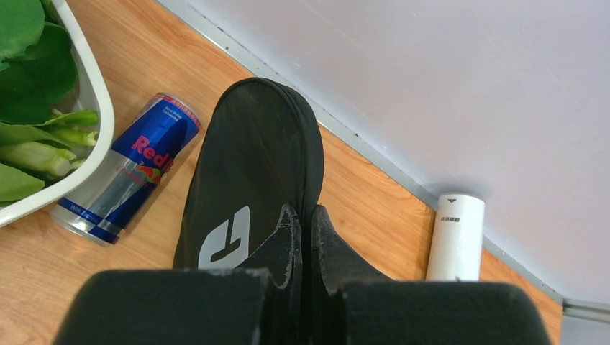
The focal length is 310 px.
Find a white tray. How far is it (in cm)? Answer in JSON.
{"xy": [94, 97], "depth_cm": 22.7}
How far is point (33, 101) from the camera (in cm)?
23.1
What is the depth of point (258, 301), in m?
0.03
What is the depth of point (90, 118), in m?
0.23
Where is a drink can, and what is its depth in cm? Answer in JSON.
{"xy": [96, 211], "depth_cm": 23.3}
